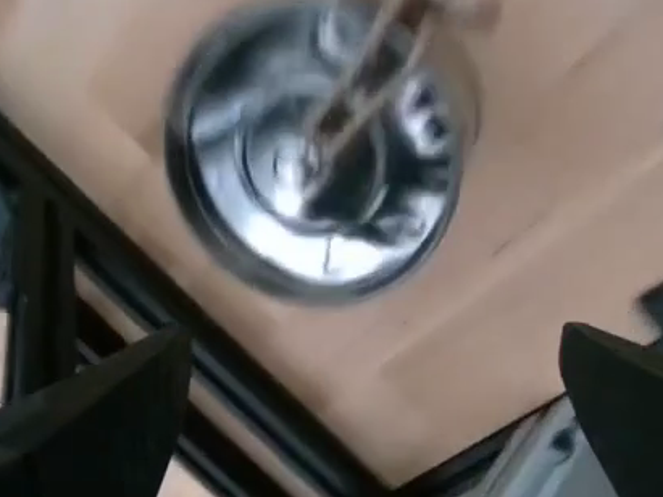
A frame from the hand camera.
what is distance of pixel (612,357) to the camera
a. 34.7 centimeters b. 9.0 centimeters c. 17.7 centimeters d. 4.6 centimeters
b
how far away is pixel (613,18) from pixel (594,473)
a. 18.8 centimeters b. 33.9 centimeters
a
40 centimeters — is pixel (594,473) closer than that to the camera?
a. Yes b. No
a
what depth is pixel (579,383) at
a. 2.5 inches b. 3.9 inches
b
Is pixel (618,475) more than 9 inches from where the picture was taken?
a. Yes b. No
b
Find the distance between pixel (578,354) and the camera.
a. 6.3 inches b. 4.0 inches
b
